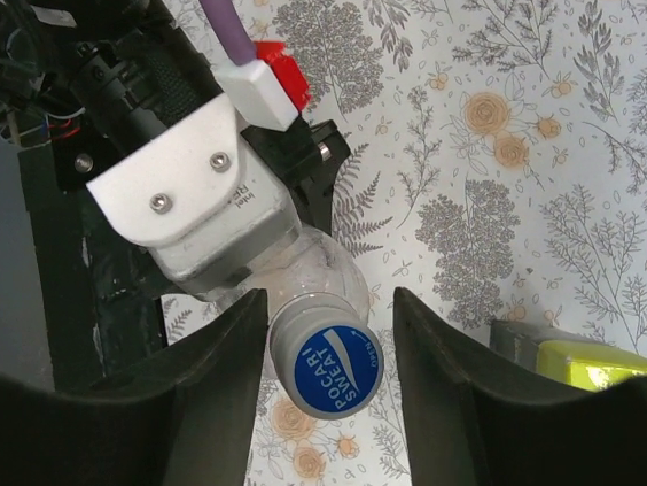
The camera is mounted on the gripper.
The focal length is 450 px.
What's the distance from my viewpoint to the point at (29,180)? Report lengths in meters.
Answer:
0.471 meters.
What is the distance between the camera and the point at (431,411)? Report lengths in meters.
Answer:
0.090 meters.
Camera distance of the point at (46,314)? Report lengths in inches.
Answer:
18.0 inches.
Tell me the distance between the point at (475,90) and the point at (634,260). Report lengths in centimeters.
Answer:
20.2 centimeters.
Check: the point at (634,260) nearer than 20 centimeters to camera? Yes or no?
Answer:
No.
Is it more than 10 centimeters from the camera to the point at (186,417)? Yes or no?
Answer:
No.
